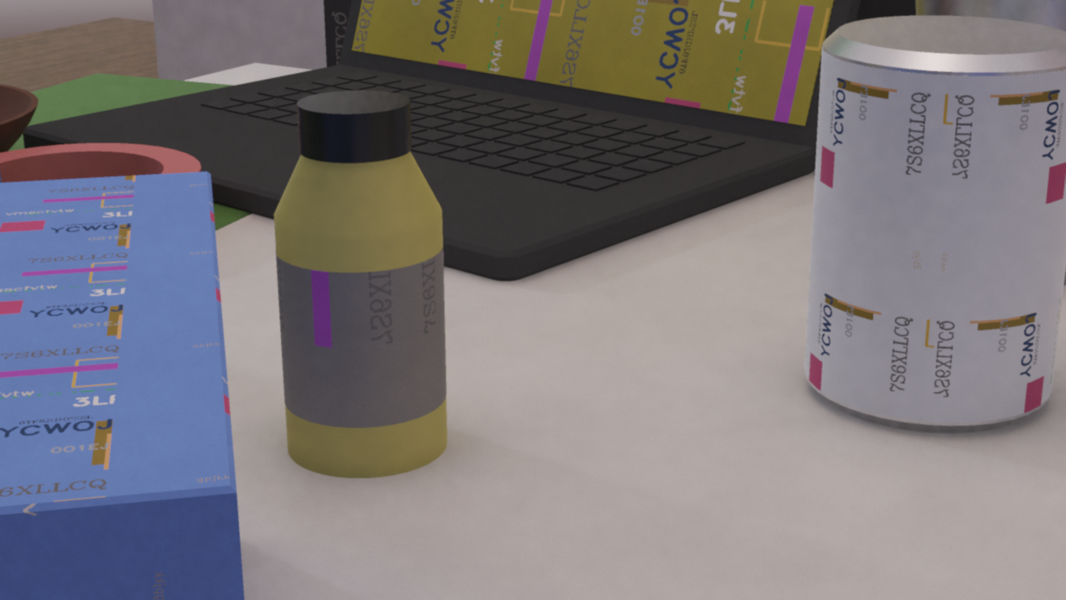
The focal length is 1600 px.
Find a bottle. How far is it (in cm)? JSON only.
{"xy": [361, 292], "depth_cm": 41.9}
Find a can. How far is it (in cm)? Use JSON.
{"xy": [938, 221], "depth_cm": 44.0}
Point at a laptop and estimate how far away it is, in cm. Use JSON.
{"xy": [531, 116], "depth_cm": 80.5}
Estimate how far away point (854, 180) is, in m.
0.451
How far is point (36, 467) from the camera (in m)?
0.220
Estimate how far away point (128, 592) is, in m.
0.215
